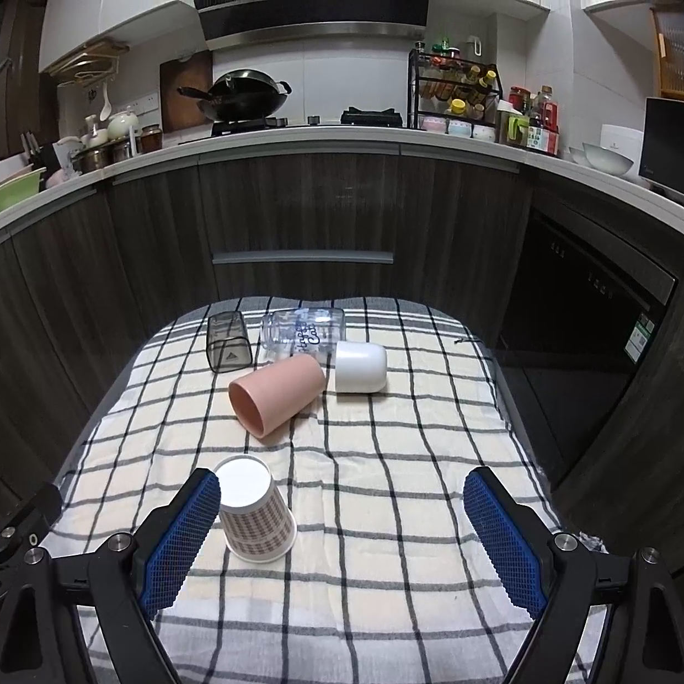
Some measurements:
Q: If the camera may only move in a straight line, which of the checked paper cup seen at (255,513) or the pink cup seen at (276,399) is the longer trip to bump?
A: the pink cup
Q: With x set to the white cup seen at (362,367)'s center column, would img[:, x:] contain the checked paper cup seen at (255,513)'s center?
A: no
Q: Treating the image as a 2D array with row 0 at the bottom, is the checked paper cup seen at (255,513) in a lower-numbered row than the white cup seen at (362,367)?
A: yes
Q: Pulled directly away from the camera, would the checked paper cup seen at (255,513) lead the way ahead of the white cup seen at (362,367)?
A: no
